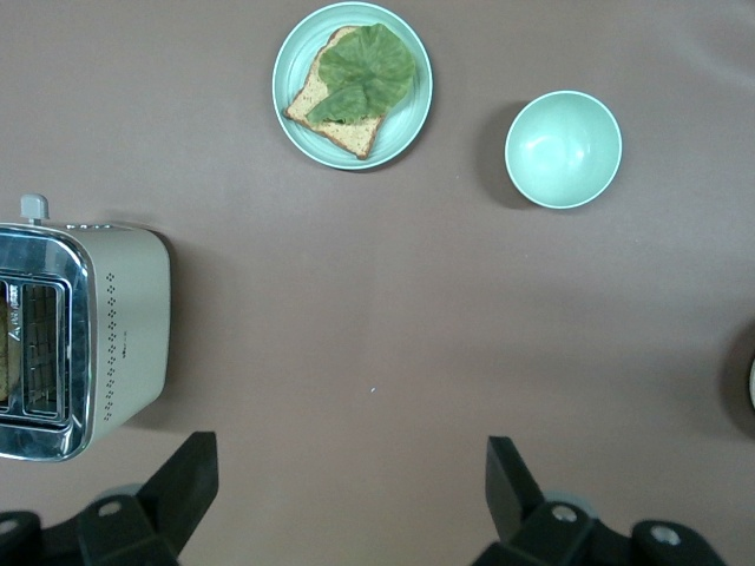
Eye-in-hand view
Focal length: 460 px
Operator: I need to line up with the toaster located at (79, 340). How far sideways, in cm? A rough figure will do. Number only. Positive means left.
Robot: +30
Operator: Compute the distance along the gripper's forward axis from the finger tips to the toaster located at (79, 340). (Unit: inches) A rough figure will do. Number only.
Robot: 12
